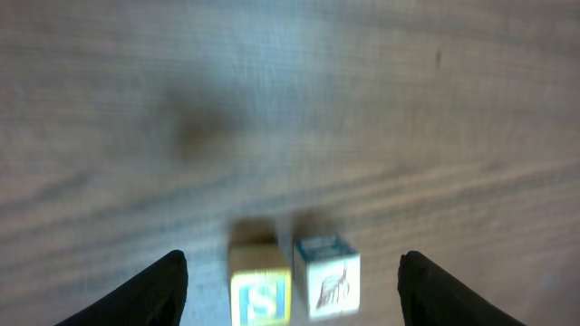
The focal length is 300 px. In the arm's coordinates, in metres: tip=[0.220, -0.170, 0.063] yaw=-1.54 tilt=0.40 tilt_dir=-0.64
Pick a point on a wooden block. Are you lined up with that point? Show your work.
Wooden block: pixel (260, 276)
Spot straight below the gripper: (256, 205)
Offset right in the image ≈ -0.003 m
Offset up in the image ≈ -0.026 m
Image right, in the arm's axes = (cos(yaw), sin(yaw)) = (cos(-1.54), sin(-1.54)) = (0.031, -1.000)
Image up, in the arm's axes = (-sin(yaw), cos(yaw)) = (1.000, 0.031)
Move = offset right * image right + offset up * image up = -0.003 * (0.031, -1.000) + (-0.026) * (1.000, 0.031) = (-0.026, 0.002) m
Target = tip + move = (0.220, -0.170) + (-0.026, 0.002) = (0.194, -0.168) m
Distance to move = sqrt((-0.026)^2 + 0.002^2) = 0.026 m
Lined up (within 0.02 m)? 0.026 >= 0.02, so no
